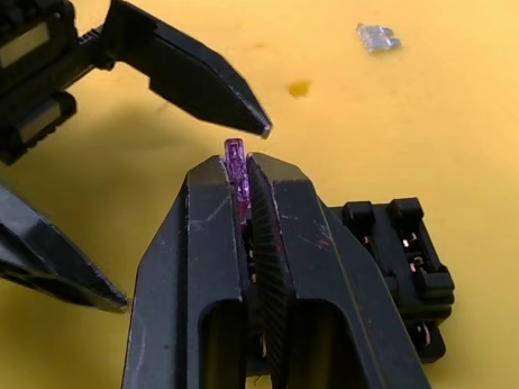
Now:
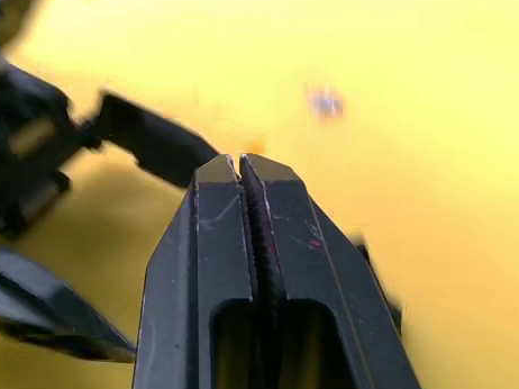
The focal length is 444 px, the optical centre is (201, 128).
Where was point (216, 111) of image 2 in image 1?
[252, 37]
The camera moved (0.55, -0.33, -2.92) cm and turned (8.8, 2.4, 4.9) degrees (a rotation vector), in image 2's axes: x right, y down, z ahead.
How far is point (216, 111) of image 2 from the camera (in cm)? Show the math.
In image 1: (252, 37)
Lens distortion: small
Corrected for the turn = (252, 37) rotated by (-8.8, -2.4, -4.9) degrees = (228, 103)
Disparity in x = 228 - 216 = 12 px
Pixels from centre = 228 - 201 = 27 px
Depth = (focal length * move right - pixels from centre * move ahead) / disparity = (444 * 0.55 - 27 * (-2.92)) / 12 = (244.2 - (-78.84)) / 12 = 323.04 / 12 = 26.9 cm
